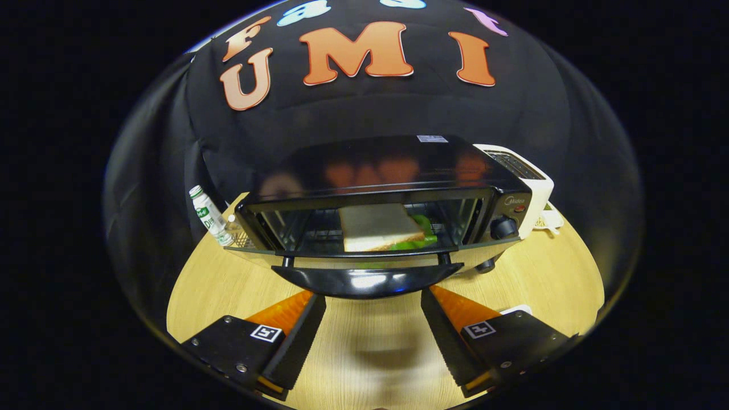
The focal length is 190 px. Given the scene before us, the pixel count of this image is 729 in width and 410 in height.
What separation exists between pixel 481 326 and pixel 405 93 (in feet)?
2.016

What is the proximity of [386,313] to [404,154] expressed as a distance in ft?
0.806

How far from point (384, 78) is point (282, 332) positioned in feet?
2.092

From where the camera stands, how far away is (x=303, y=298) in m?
0.117

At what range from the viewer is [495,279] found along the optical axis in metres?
0.237

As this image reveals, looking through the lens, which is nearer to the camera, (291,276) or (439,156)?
(291,276)

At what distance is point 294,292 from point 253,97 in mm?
726

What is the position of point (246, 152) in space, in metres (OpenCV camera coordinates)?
(-0.521, -0.290, 0.624)

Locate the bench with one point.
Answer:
[216, 284]

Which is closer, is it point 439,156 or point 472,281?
point 439,156

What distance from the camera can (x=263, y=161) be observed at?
65.0 cm

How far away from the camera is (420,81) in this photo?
41.1cm

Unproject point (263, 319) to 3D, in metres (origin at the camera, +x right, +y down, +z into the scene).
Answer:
(-0.063, 0.073, 0.080)

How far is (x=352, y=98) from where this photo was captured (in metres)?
0.468

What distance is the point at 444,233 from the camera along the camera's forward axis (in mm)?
260

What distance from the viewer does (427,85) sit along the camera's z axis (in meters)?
0.419

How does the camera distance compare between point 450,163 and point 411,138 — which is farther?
point 411,138

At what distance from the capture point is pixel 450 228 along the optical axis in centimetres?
24.6
